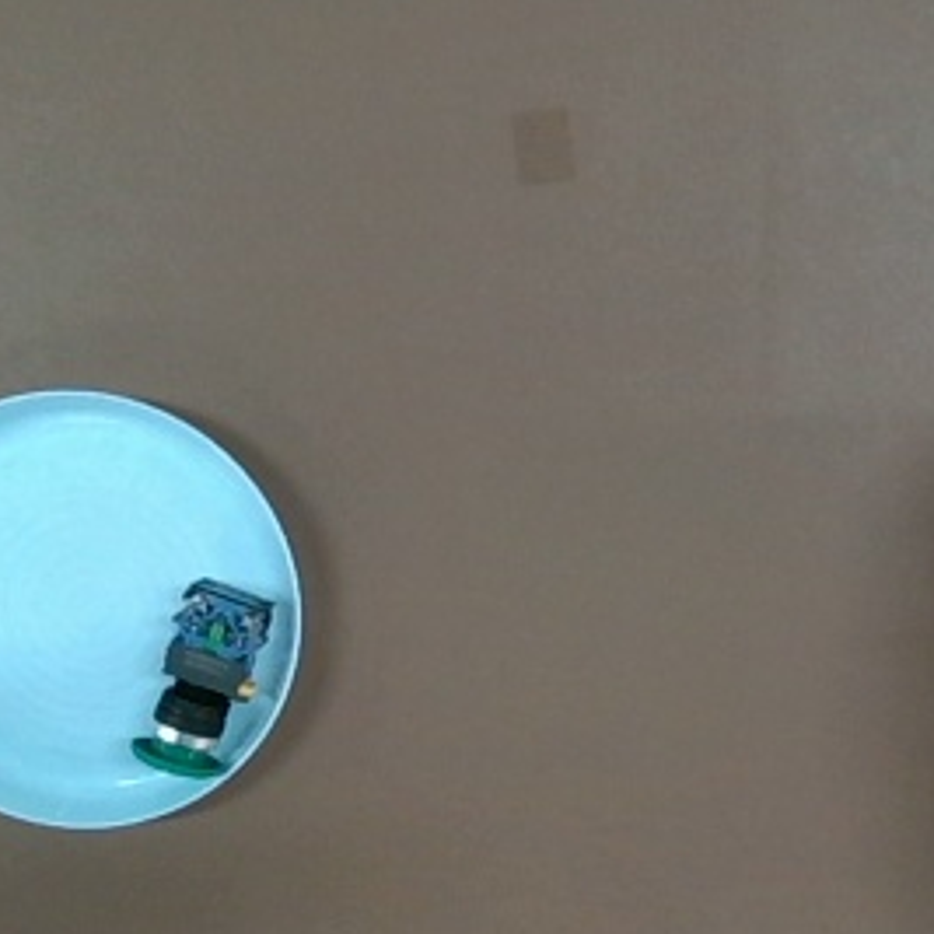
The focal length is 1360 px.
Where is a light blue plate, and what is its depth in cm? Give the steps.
Pixel: (33, 543)
Opposite edges: (76, 393), (76, 827)
Apparent size = 827 - 393 = 434 px
Actual size ~ 18.3 cm
Distance from the camera = focal length * actual size / apparent size = 1360 * 18.3 / 434 = 57.3 cm
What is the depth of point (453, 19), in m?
0.551
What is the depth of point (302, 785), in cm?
59.3
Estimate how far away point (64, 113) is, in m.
0.551
